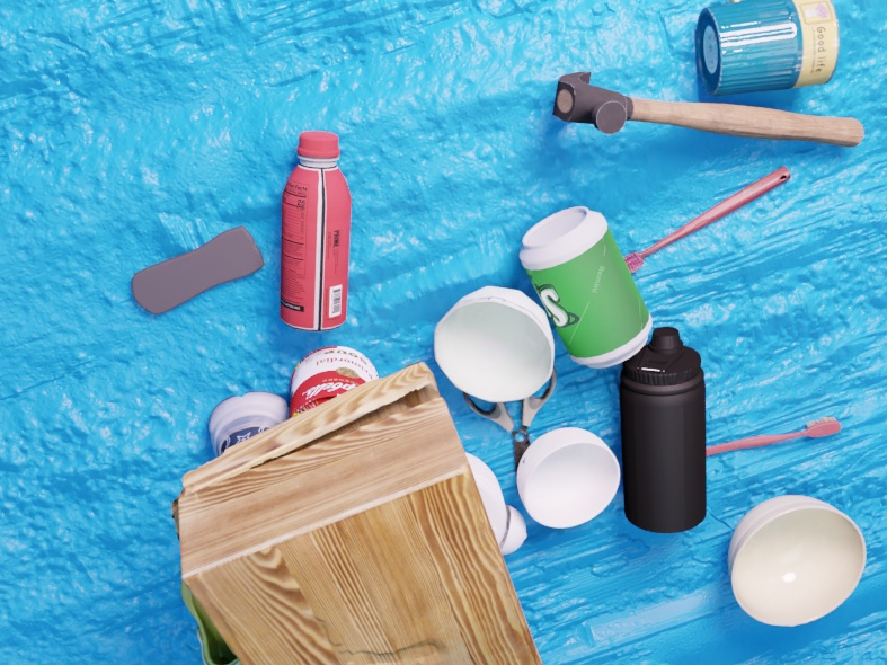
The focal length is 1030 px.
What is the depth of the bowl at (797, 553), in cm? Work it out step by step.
Edges: (727, 560), (866, 560)
Real span across the view ≈ 15.2 cm
Span in pixels = 866 - 727 = 139 px
Distance from the camera = focal length * real span / span in pixels = 1030 * 15.2 / 139 = 112.6 cm
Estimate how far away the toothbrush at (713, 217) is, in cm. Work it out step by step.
Edges: (627, 266), (788, 169)
Real span across the view ≈ 18.4 cm
Span in pixels = sqrt((788 - 627)^2 + (266 - 169)^2) = 188 px
Distance from the camera = focal length * real span / span in pixels = 1030 * 18.4 / 188 = 100.8 cm
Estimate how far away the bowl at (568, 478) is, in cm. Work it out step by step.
Edges: (516, 478), (620, 478)
Real span across the view ≈ 10.7 cm
Span in pixels = 620 - 516 = 104 px
Distance from the camera = focal length * real span / span in pixels = 1030 * 10.7 / 104 = 106.0 cm
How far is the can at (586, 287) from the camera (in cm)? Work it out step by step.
Edges: (549, 215), (620, 364)
Real span across the view ≈ 15.7 cm
Span in pixels = sqrt((620 - 549)^2 + (364 - 215)^2) = 165 px
Distance from the camera = focal length * real span / span in pixels = 1030 * 15.7 / 165 = 98.0 cm
